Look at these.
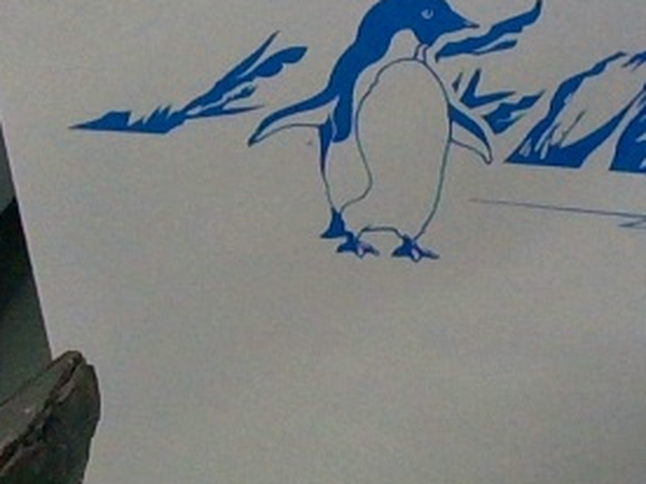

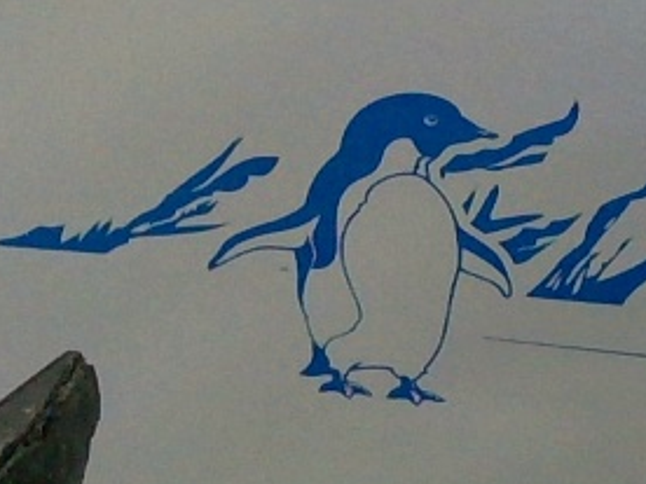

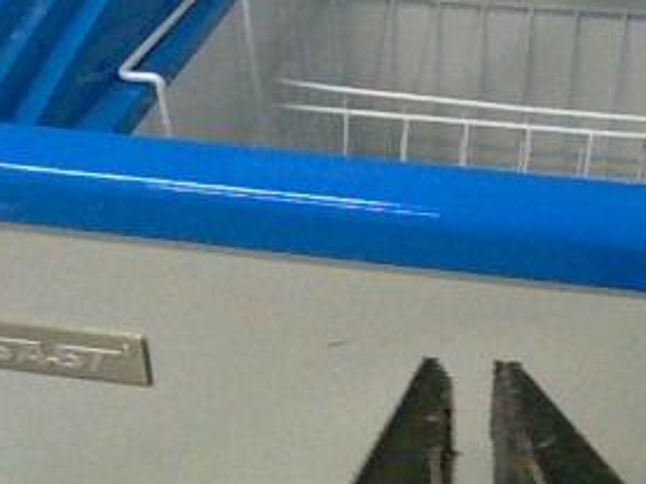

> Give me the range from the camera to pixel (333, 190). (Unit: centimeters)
That's 29.5 centimeters.
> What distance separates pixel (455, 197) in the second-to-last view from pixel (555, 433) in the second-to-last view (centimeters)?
Estimated: 11.0 centimeters.
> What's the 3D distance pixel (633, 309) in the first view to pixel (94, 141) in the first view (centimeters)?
Around 24.0 centimeters.
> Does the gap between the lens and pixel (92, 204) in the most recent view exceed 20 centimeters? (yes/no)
yes
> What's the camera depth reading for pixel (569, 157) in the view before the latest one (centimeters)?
Looks like 28.9 centimeters.
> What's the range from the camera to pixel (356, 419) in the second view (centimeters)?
Maybe 36.8 centimeters.
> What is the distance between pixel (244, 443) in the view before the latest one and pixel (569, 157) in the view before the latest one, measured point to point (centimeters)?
The distance is about 18.4 centimeters.
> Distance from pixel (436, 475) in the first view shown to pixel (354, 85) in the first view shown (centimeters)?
Best guess: 21.8 centimeters.
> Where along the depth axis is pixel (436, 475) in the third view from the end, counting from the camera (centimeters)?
47.4 centimeters.
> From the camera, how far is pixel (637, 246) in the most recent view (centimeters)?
Its depth is about 27.4 centimeters.
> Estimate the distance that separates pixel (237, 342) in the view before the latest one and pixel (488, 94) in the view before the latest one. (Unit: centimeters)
It comes to 13.9 centimeters.
